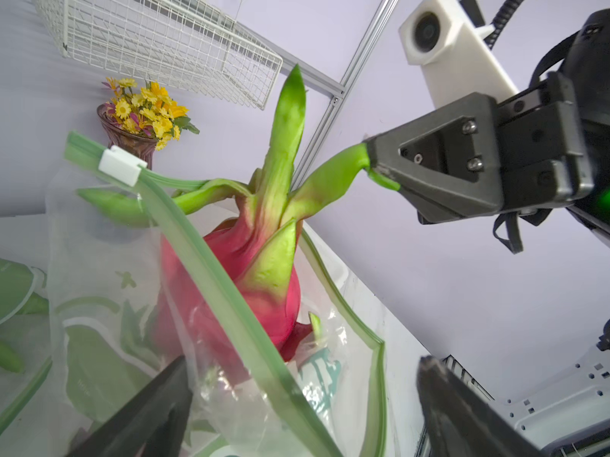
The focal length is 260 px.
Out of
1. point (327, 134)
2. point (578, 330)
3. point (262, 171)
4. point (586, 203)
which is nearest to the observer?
point (262, 171)

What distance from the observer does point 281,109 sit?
0.371ft

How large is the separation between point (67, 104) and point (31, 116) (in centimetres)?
4.7

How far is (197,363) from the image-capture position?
9.6cm

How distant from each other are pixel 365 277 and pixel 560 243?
49.7 cm

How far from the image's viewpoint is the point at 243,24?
49.6 cm

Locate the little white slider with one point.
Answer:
(121, 166)

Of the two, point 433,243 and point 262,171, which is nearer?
point 262,171

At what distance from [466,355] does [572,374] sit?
17.12 inches

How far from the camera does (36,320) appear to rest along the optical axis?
1.132ft

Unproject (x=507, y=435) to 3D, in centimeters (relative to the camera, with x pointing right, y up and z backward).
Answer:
(4.9, -4.7, -6.1)

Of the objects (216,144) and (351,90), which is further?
(351,90)

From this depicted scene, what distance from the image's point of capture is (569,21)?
0.510 meters

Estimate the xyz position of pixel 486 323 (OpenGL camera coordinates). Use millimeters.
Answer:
(493, -241, -688)

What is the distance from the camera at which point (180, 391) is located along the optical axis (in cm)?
8.3

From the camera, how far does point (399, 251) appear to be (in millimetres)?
794

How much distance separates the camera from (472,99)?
14.8 cm

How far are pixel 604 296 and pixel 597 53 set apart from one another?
0.652 m
